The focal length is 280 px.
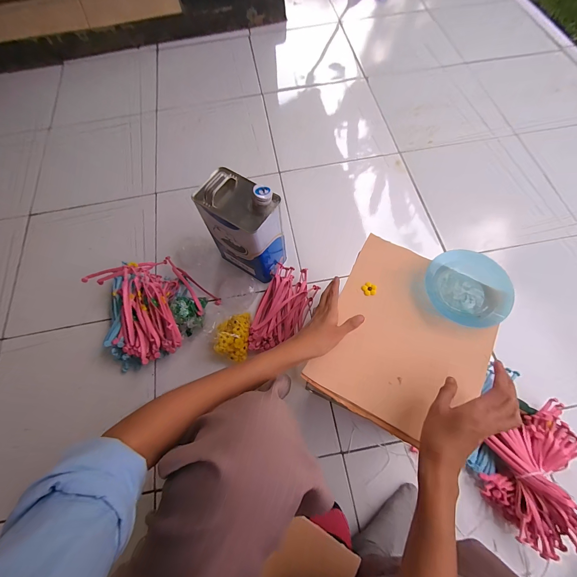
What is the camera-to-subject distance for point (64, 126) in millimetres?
970

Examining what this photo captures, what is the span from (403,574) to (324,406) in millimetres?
342

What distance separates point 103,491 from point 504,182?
3.726ft

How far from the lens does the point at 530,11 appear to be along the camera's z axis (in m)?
1.10

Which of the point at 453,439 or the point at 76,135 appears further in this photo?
the point at 76,135

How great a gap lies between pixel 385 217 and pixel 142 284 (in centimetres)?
74.5

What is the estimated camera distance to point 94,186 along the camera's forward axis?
0.89 metres

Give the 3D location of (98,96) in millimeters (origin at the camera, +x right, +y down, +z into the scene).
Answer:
(-701, -708, 1023)

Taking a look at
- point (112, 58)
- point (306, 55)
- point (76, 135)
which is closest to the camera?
point (76, 135)

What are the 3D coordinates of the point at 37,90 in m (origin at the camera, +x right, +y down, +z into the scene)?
(-0.906, -0.712, 0.998)

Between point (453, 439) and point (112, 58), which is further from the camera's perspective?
point (112, 58)

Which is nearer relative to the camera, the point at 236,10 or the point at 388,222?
the point at 388,222

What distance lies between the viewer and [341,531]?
0.47 meters

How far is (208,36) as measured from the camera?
1133 mm

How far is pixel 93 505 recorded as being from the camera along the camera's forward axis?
0.666ft

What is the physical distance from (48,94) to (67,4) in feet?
1.11

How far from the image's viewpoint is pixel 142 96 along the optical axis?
1.03 m

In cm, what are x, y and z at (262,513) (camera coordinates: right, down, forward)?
(-1.9, 17.1, 21.1)

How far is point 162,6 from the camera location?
104.3 cm

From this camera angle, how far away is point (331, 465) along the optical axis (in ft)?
1.89

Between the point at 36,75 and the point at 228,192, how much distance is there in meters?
1.10

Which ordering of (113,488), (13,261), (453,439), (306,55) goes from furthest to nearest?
1. (306,55)
2. (13,261)
3. (453,439)
4. (113,488)

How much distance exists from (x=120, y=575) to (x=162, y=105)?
4.030ft
